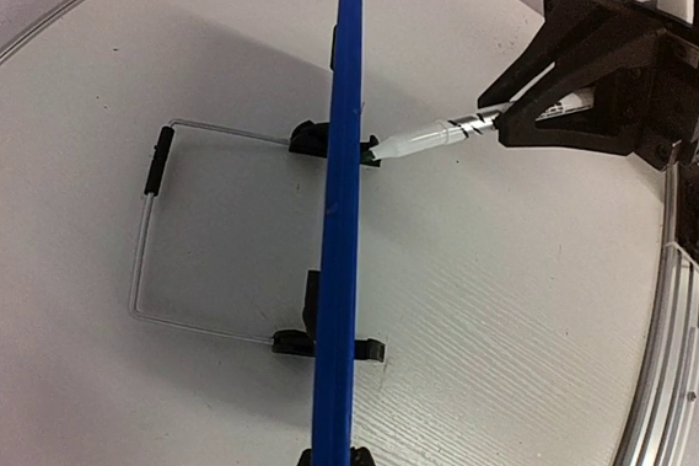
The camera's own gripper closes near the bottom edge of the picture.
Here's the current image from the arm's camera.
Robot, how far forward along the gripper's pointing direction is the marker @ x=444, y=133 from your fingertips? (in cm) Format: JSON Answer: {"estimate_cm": 8.9}
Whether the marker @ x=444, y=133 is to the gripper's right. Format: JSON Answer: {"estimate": true}
